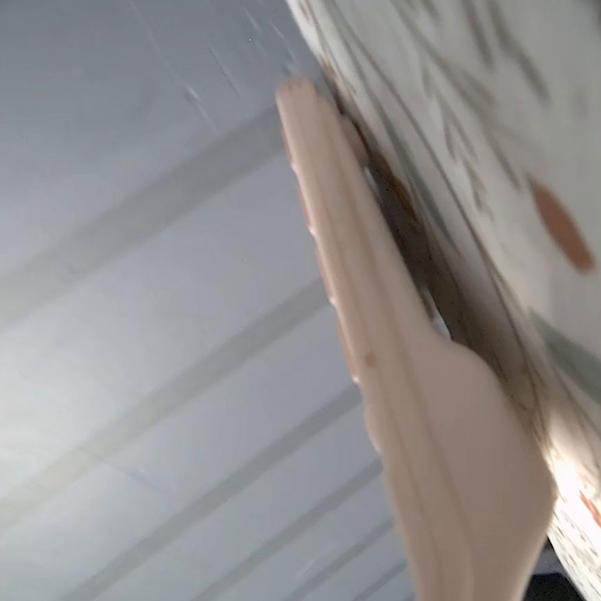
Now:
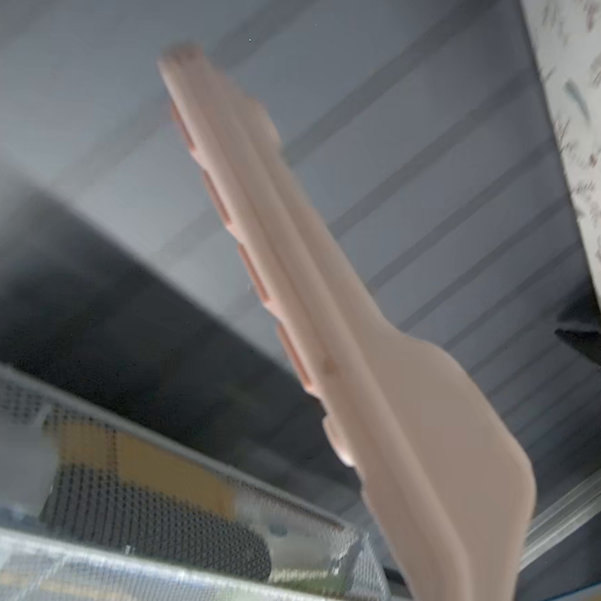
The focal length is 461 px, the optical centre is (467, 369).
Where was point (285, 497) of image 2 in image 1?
out of view
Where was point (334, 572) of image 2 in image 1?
out of view
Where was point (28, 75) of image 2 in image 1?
out of view
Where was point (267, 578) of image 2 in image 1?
out of view
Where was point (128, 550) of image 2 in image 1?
out of view
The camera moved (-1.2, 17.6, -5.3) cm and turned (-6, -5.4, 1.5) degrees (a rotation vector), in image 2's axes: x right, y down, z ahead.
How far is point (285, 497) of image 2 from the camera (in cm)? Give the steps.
Same point in image 1: out of view, so can't triangulate
Estimated depth ~ 42.8 cm
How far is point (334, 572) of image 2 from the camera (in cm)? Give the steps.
Same point in image 1: out of view, so can't triangulate
Estimated depth ~ 43.4 cm
